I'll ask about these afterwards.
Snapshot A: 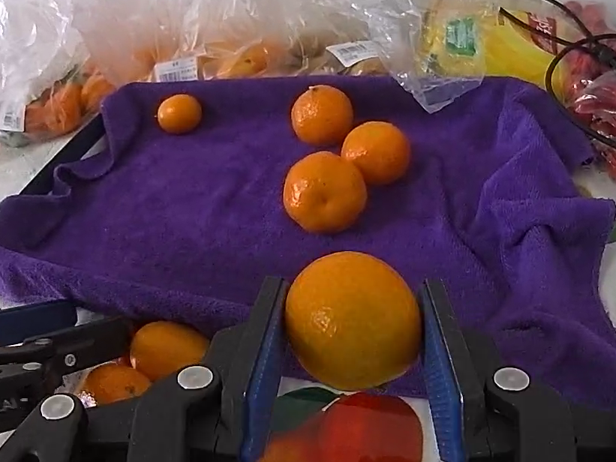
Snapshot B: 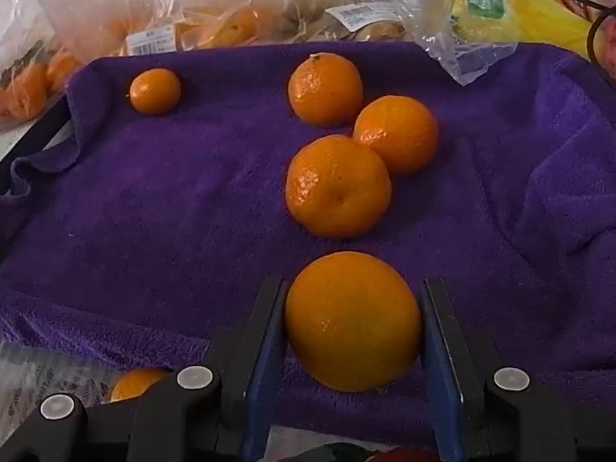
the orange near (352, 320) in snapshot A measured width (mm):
31
